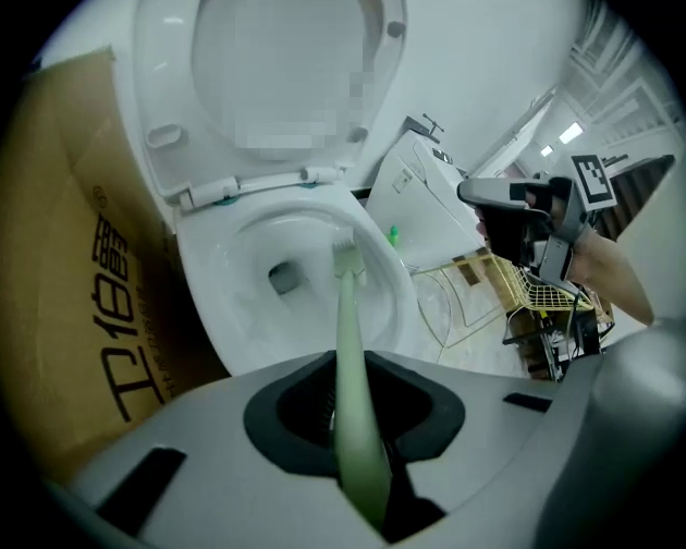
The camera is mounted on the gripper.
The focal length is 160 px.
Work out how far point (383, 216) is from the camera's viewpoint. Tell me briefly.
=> Approximately 32.0 inches.
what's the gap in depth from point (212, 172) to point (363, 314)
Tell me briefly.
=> About 6.8 inches.
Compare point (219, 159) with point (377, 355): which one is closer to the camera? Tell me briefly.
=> point (377, 355)
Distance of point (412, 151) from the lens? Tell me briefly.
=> Its depth is about 22.3 inches.
